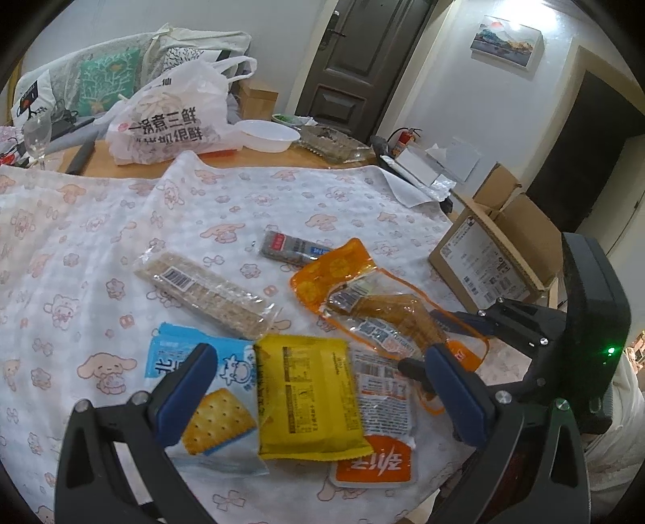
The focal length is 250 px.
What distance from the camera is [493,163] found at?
131.9 centimetres

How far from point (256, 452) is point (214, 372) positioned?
0.164 feet

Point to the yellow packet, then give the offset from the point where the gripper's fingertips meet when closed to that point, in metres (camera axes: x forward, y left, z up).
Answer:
(311, 395), offset (0.022, 0.007, -0.048)

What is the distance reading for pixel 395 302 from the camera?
0.20 metres

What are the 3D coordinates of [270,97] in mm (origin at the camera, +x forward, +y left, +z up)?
(801, 207, 711)

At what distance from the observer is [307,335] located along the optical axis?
0.21 metres

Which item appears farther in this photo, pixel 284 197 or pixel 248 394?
pixel 284 197

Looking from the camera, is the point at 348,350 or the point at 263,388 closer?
the point at 263,388

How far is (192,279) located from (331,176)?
1.122 feet

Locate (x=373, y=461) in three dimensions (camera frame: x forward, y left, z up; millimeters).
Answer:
(139, -39, -138)

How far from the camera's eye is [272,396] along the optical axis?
145 millimetres

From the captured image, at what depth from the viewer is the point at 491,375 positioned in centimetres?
23.6

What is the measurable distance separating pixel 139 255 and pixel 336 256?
0.19 metres

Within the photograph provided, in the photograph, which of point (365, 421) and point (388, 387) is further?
point (388, 387)

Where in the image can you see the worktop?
[100,241]

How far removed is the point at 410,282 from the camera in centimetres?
30.3

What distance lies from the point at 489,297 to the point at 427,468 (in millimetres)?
221

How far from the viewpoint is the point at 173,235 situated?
0.23 metres

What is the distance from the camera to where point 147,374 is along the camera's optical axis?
0.346 feet
